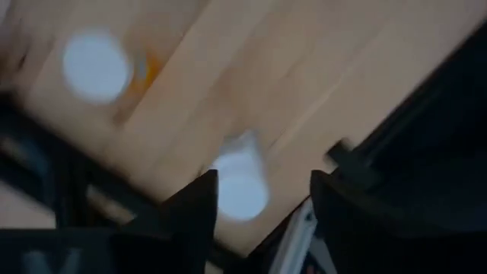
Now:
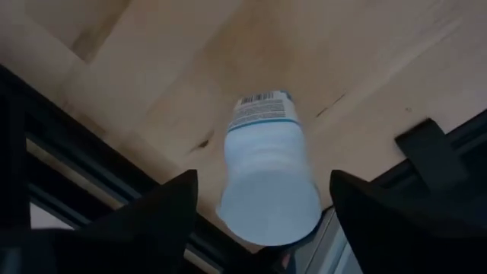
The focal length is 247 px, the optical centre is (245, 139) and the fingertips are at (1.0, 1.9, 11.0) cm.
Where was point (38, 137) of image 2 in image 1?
[93, 185]
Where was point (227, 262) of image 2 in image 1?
[227, 266]
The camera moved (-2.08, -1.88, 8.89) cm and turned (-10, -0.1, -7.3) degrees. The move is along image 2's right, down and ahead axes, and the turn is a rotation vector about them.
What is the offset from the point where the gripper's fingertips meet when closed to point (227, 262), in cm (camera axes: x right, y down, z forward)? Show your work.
Same point in image 1: (227, 266)
Lens distortion: small
Without the rotation = (227, 266) rotated by (10, 0.1, 7.3) degrees = (216, 213)
Disparity in y = 213 - 262 = -49 px
Pixels from centre = 213 - 139 = 74 px
Depth = (focal length * move down - pixels from centre * move ahead) / disparity = (247 * (-1.88) - 74 * 8.89) / (-49) = (-464.36 - 657.86) / (-49) = -1122.22 / (-49) = 22.9 cm
Right of the camera = (x - centre x) * depth / focal length = (227 - 245) * 22.9 / 247 = -1.7 cm
Down from the camera = (y - centre y) * depth / focal length = (262 - 139) * 22.9 / 247 = 11.4 cm
Offset = (right, down, depth) - fingertips = (-1.7, 11.4, 22.9) - (1.0, 1.9, 11.0) = (-2.7, 9.5, 11.9) cm
If I closed now, would that point be between the fingertips? no
